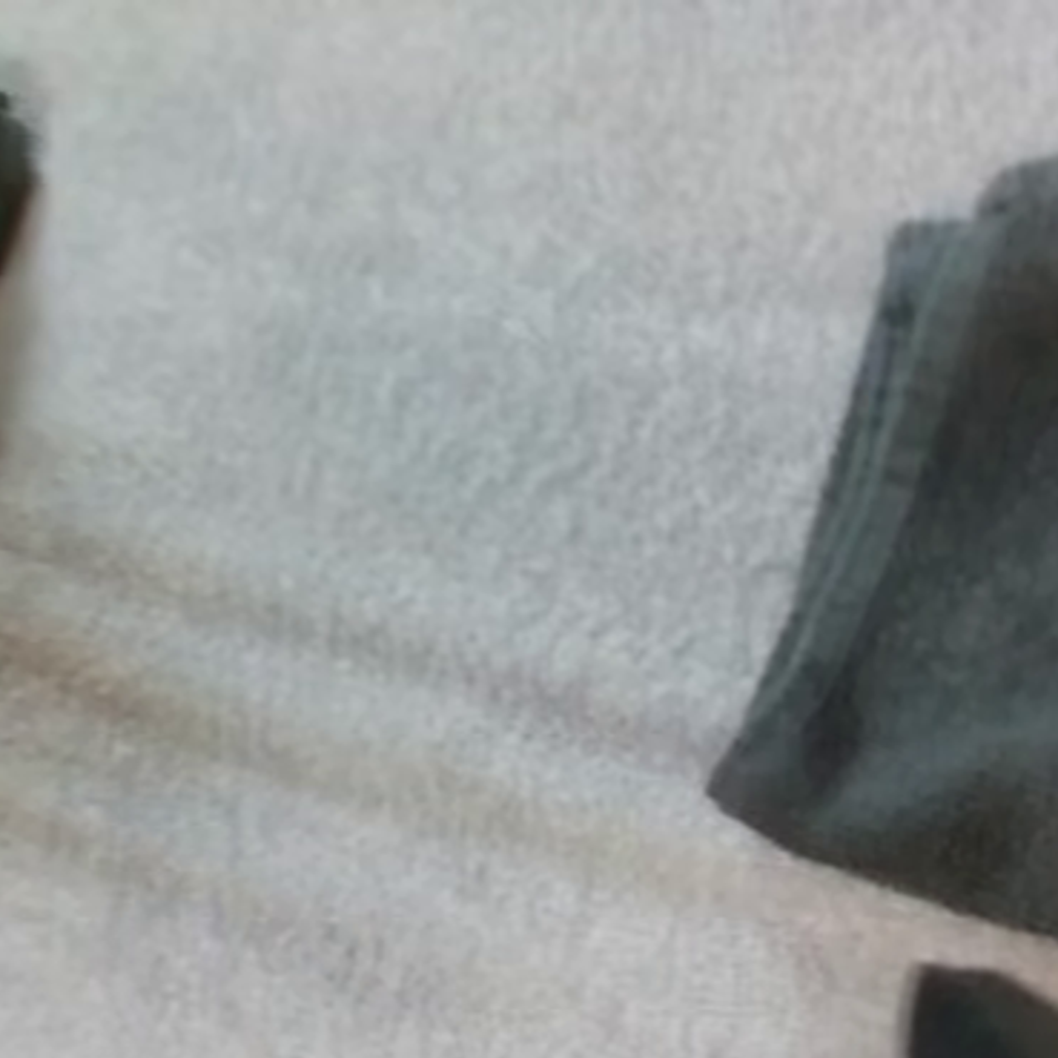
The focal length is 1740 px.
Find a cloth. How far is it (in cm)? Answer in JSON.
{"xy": [964, 738], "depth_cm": 33.1}
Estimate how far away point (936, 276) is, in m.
0.35
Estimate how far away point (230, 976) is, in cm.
43.1
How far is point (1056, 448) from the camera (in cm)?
33.1
